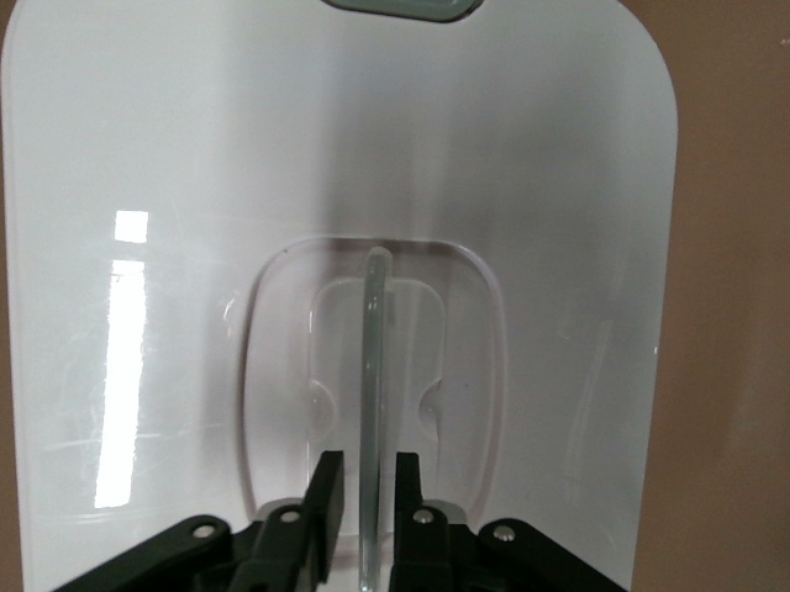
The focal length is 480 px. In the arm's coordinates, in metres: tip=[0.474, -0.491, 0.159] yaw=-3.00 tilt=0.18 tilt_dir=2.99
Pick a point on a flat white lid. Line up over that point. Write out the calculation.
Flat white lid: at (185, 185)
Spot straight below the gripper: (366, 470)
Offset right in the picture ≈ -0.061 m
Offset up in the picture ≈ 0.104 m
Picture right, in the arm's axes = (cos(yaw), sin(yaw)) = (cos(-3.00), sin(-3.00)) = (-0.990, -0.141)
Picture up, in the arm's axes = (-sin(yaw), cos(yaw)) = (0.141, -0.990)
Move = offset right · picture right + offset up · picture up = -0.061 · (-0.990, -0.141) + 0.104 · (0.141, -0.990) = (0.075, -0.094) m
Target = tip + move = (0.474, -0.491) + (0.075, -0.094) = (0.549, -0.585) m
Distance to move = √(0.075² + (-0.094)²) = 0.120 m
Lined up already (within 0.02 m)? 0.120 ≥ 0.02, so no
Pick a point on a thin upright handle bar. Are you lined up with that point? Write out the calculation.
Thin upright handle bar: at (373, 371)
Spot straight below the gripper: (366, 470)
Offset right in the picture ≈ 0.005 m
Offset up in the picture ≈ 0.033 m
Picture right, in the arm's axes = (cos(yaw), sin(yaw)) = (cos(-3.00), sin(-3.00)) = (-0.990, -0.141)
Picture up, in the arm's axes = (-sin(yaw), cos(yaw)) = (0.141, -0.990)
Move = offset right · picture right + offset up · picture up = 0.005 · (-0.990, -0.141) + 0.033 · (0.141, -0.990) = (0.000, -0.033) m
Target = tip + move = (0.474, -0.491) + (0.000, -0.033) = (0.474, -0.524) m
Distance to move = √(0.000² + (-0.033)²) = 0.033 m
Lined up (within 0.02 m)? 0.033 ≥ 0.02, so no
